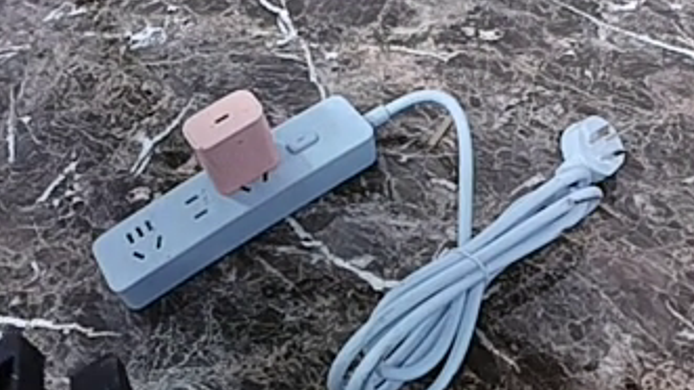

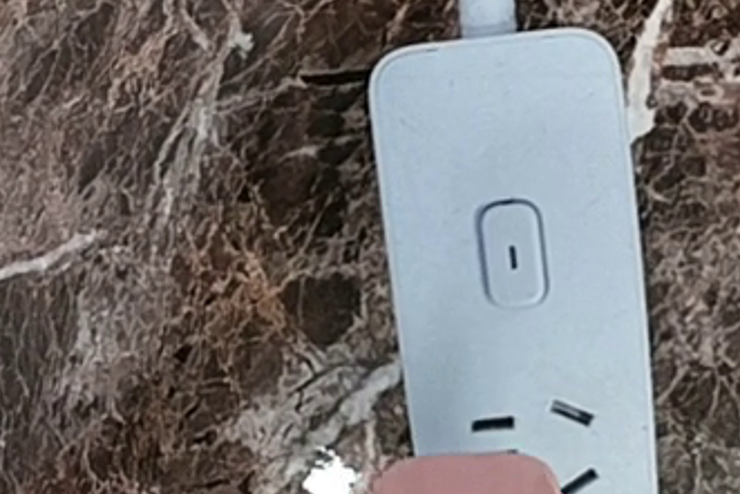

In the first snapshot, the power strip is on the left.
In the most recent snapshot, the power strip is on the right.
